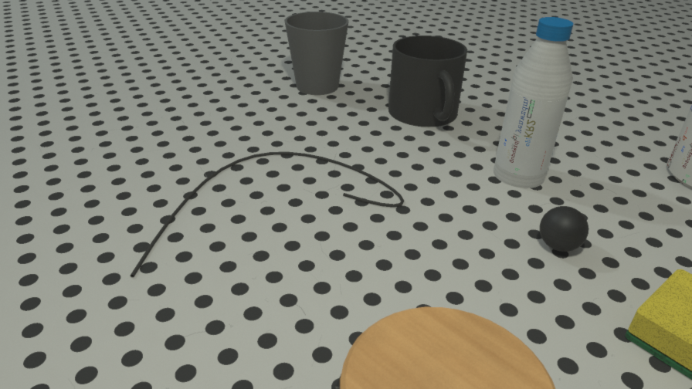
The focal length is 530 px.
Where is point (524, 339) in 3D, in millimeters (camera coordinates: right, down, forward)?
(130, 106, 384)

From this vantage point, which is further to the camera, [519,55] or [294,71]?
[519,55]

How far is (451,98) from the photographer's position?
0.598 meters

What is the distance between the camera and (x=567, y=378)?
357 mm

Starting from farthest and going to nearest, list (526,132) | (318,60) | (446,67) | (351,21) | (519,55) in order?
(351,21) > (519,55) > (318,60) > (446,67) > (526,132)

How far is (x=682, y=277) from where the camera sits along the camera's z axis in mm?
398

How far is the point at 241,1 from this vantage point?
43.76 inches

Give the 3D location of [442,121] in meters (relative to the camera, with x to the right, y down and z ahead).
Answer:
(0.121, -0.091, 0.658)

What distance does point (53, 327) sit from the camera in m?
0.384

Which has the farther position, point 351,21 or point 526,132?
point 351,21

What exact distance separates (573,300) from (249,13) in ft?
2.796

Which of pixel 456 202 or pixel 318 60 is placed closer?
pixel 456 202

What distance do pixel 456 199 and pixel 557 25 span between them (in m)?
0.183

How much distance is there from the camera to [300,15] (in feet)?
2.387

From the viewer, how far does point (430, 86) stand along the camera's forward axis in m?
0.626

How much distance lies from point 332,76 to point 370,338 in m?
0.550

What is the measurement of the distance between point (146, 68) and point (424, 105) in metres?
0.436

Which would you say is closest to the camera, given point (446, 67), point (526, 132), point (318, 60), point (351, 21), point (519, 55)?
point (526, 132)

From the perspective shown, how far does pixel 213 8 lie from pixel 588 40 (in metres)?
0.724

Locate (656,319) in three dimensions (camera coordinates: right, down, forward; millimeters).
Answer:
(214, 86, 364)

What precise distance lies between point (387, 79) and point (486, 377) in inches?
24.65

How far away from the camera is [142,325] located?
388 mm

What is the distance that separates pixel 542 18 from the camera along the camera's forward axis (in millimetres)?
484
